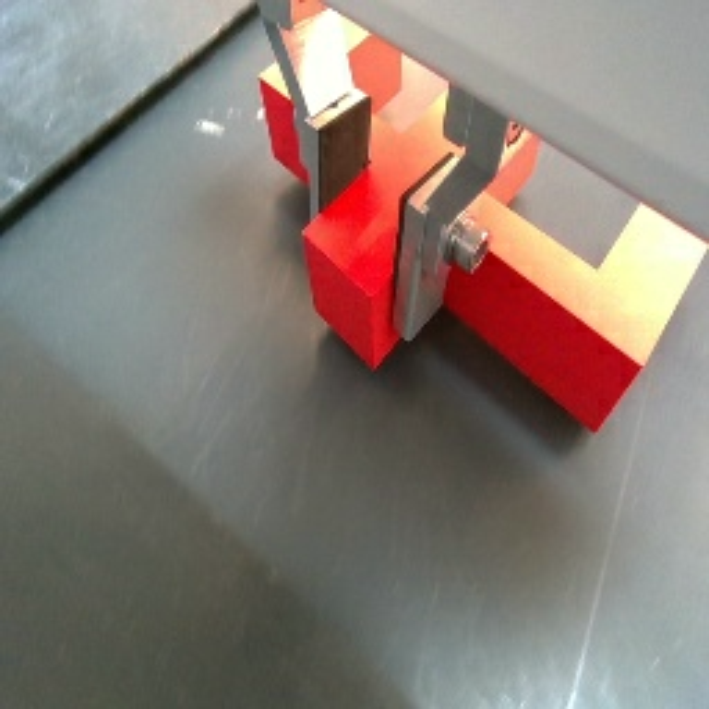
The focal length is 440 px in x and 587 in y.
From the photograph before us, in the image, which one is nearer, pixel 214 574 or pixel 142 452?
pixel 214 574

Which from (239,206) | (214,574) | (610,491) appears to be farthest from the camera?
(239,206)

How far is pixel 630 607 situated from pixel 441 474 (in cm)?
5.6

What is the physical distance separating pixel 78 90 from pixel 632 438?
0.269 meters

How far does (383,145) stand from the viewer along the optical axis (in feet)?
0.486

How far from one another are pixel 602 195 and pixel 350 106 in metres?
0.129

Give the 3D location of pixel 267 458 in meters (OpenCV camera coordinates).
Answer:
(-0.026, 0.025, 0.141)

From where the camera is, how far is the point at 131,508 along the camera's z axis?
0.368ft

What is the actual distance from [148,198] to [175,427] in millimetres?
102

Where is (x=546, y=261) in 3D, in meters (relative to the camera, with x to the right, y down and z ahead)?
(0.057, -0.020, 0.122)

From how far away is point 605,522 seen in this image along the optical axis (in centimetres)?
12.6

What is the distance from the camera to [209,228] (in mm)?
194

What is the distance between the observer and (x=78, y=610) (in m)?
0.083

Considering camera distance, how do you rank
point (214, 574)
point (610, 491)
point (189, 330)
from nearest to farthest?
1. point (214, 574)
2. point (610, 491)
3. point (189, 330)

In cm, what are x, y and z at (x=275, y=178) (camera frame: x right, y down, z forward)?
(-3.4, -6.4, 20.7)

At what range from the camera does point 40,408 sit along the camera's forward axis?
0.129 metres

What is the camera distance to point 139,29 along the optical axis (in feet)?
0.774

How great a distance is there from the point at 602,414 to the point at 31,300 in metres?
0.216

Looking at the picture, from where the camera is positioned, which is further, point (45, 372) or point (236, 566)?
point (45, 372)

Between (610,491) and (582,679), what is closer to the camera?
(582,679)

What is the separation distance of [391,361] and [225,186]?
10.9cm

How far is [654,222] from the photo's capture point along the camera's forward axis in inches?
5.01

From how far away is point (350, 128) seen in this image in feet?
0.426
